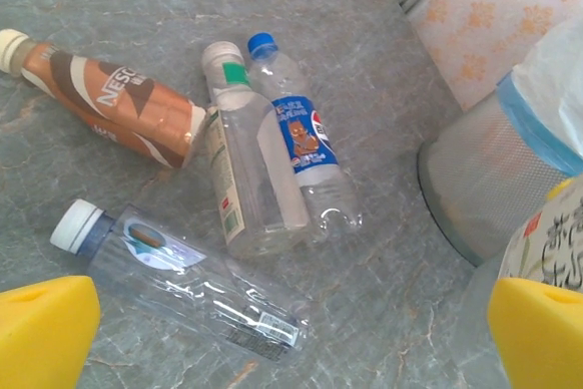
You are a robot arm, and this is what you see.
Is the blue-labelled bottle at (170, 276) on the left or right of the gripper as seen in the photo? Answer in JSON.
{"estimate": "left"}
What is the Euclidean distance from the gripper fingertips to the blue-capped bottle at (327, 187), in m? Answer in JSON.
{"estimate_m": 0.255}
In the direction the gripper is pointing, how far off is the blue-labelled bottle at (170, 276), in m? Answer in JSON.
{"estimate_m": 0.119}
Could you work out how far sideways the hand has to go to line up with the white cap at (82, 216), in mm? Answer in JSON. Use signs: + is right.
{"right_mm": -131}
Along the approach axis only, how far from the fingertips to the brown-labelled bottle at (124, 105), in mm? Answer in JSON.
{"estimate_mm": 199}
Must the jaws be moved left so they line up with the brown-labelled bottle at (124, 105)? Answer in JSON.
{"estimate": true}
